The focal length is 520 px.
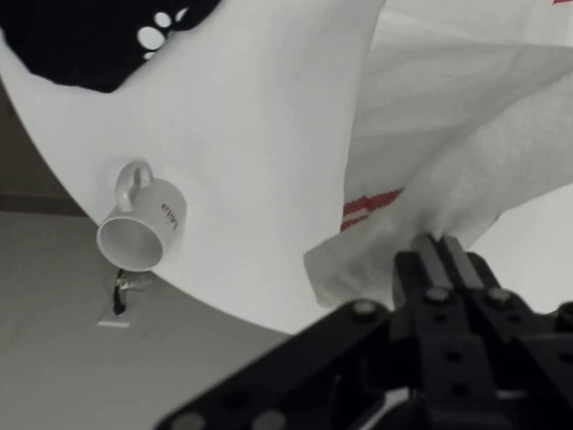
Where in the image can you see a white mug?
[144, 225]

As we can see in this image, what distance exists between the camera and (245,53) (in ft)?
1.940

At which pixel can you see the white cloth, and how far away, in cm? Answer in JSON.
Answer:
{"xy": [565, 122], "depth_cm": 14.7}

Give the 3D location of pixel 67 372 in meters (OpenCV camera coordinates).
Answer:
(-0.436, 0.316, 1.088)

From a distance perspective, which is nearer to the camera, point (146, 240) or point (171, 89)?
point (171, 89)

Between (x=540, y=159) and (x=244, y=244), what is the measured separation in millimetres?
609

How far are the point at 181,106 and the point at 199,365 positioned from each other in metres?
0.632

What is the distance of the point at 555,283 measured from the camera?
2.300 ft

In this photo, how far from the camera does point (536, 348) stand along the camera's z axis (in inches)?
3.79

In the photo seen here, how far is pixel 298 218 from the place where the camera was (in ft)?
2.310

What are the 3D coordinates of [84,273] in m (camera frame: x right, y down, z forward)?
(-0.503, 0.148, 1.361)

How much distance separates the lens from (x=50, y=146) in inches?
27.54

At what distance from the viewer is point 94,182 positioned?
720mm

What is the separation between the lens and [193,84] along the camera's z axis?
62.2cm

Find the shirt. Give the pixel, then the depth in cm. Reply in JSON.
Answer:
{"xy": [85, 17], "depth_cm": 56.3}

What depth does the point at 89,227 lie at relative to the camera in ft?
5.082

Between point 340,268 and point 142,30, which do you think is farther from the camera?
point 142,30

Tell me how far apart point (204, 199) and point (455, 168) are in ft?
1.884

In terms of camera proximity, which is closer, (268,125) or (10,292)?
(268,125)

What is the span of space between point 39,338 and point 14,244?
413mm
